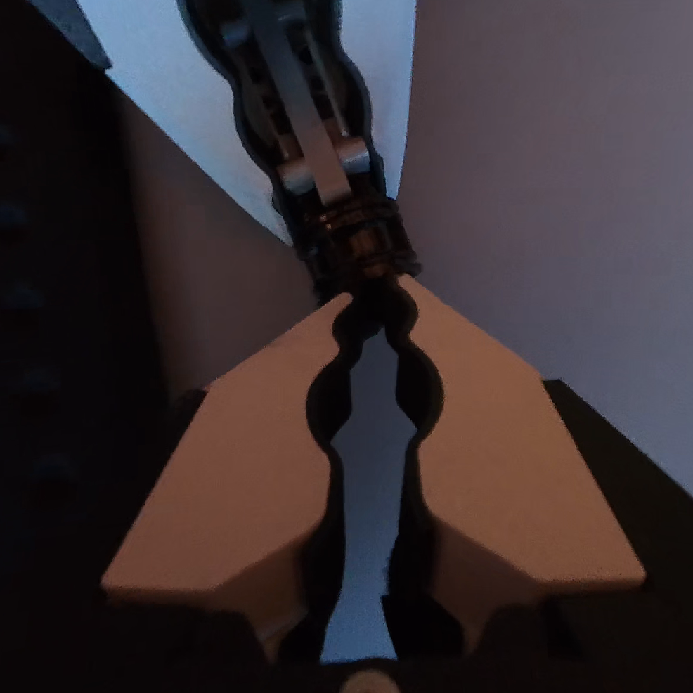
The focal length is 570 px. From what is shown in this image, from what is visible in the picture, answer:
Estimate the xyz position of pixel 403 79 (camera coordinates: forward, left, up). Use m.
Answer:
(0.136, -0.015, 0.067)

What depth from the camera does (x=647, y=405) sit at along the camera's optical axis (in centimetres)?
17.0

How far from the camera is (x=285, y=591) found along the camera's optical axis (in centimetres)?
7.3

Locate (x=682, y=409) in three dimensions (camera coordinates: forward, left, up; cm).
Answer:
(17.1, -10.5, -1.8)

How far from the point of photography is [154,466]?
0.269 ft

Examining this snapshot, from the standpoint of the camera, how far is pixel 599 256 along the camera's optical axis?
171 millimetres

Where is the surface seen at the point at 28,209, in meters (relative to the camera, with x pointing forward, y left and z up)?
(0.146, 0.080, 0.036)

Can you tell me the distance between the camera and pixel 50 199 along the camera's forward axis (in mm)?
147

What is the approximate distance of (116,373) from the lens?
150mm

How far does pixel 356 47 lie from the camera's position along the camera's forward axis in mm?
128

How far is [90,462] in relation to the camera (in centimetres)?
14.5

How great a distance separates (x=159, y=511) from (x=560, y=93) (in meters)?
0.168

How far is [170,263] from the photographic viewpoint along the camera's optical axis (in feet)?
0.547
